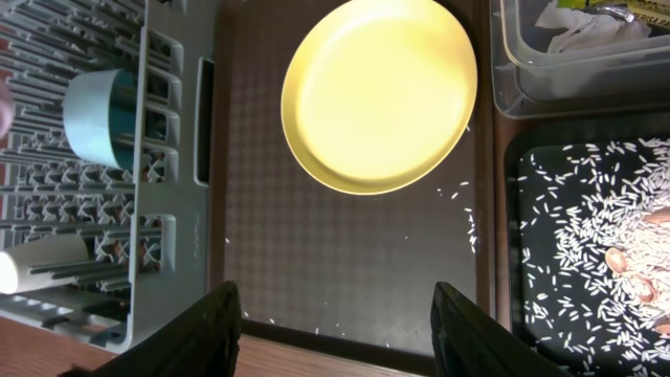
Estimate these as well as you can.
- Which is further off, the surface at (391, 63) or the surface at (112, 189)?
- The surface at (112, 189), I'd say.
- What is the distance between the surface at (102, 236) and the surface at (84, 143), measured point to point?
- They're about 6.9 inches apart.
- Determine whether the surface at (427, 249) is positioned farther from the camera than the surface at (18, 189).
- No
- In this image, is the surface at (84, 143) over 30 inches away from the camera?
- No
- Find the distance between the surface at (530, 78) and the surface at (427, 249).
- 6.3 inches
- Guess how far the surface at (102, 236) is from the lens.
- Roughly 19.0 inches from the viewpoint.
